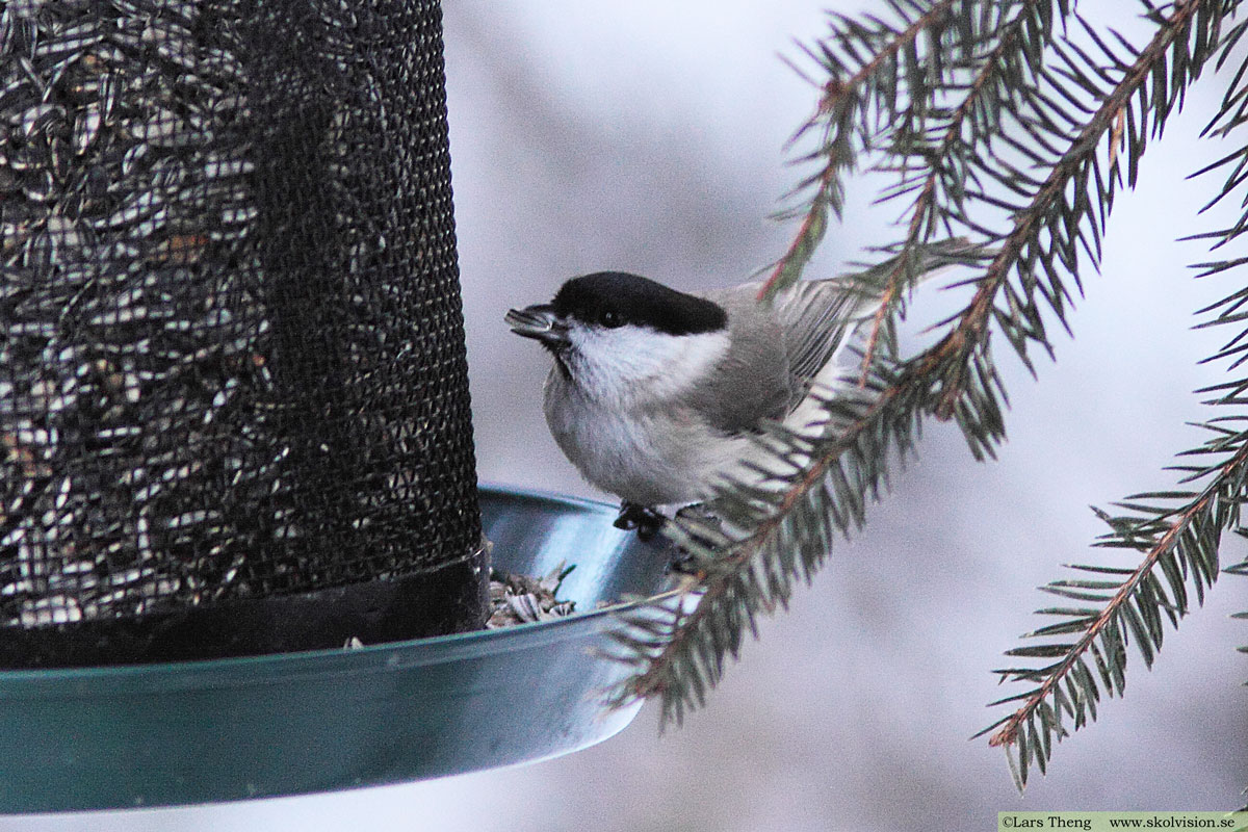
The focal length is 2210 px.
[request] Width across the bird, please. Give it in metres.
[reply] About 0.042 m.
[request] Depth of the bird from the viewer? Give it in metres.
[reply] Depth: 0.427 m.
